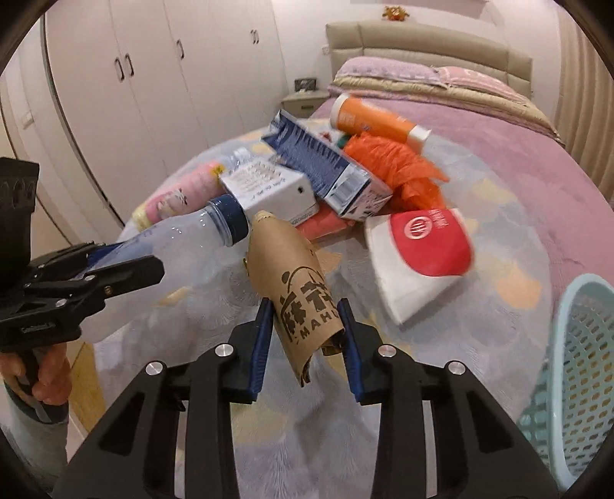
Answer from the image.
(1) Compare the depth of the surface at (213, 65) and the surface at (306, 221). Which is farther? Reply in plain English.
Solution: The surface at (213, 65) is more distant.
(2) distance the surface at (433, 380) and the surface at (181, 175)
Round it. Reply in plain English.
Solution: 17 inches or so.
(3) How far is the surface at (452, 351) from where the picture was taken? Round it. Reply in plain English.
Solution: Looks like 5 inches.
